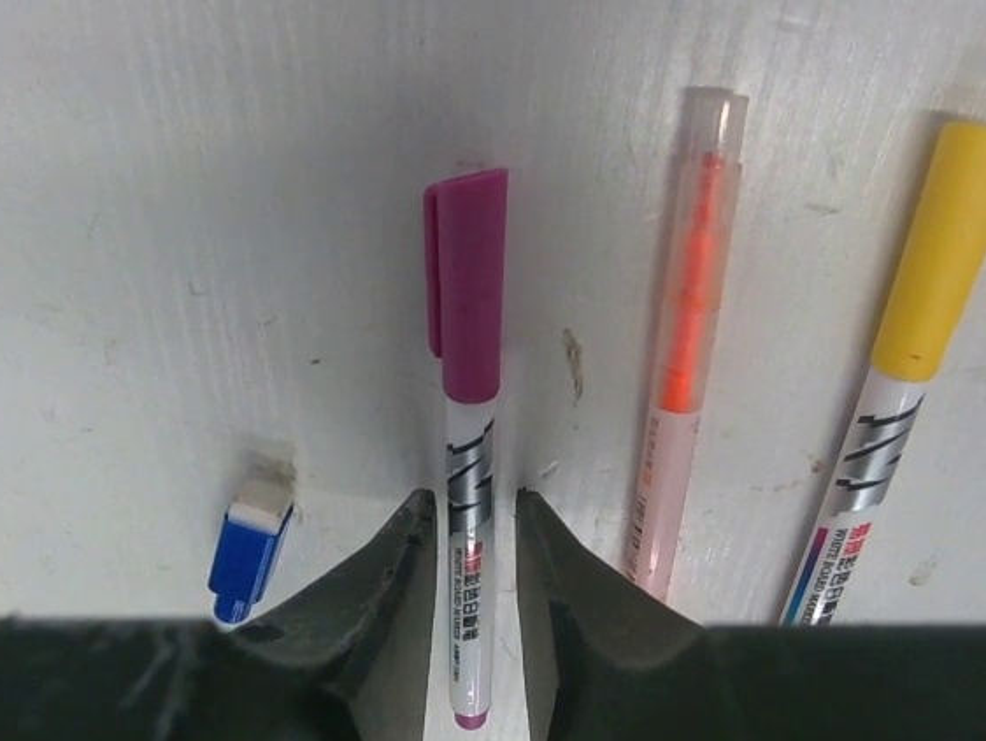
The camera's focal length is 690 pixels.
To grasp the yellow pen cap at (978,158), the jaws have to slide right.
The distance between the camera and the yellow pen cap comes out to 10.4 centimetres.
